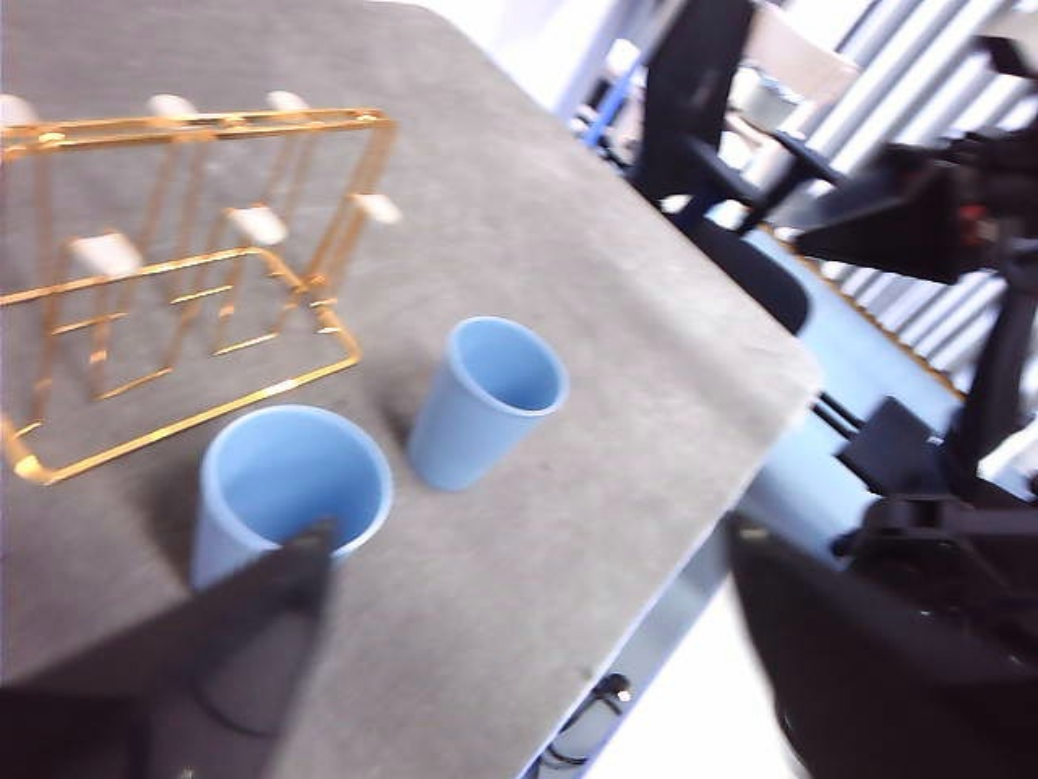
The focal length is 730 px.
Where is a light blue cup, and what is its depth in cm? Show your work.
Location: (503, 380)
Edges: (409, 454), (539, 338)
Size in pixels = sqrt((539 - 409)^2 + (454 - 338)^2) = 174 px
Actual size: about 11.9 cm
Distance = focal length * actual size / size in pixels = 730 * 11.9 / 174 = 49.9 cm
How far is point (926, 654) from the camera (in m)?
0.083
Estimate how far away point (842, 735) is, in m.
0.095
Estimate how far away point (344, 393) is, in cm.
52.8
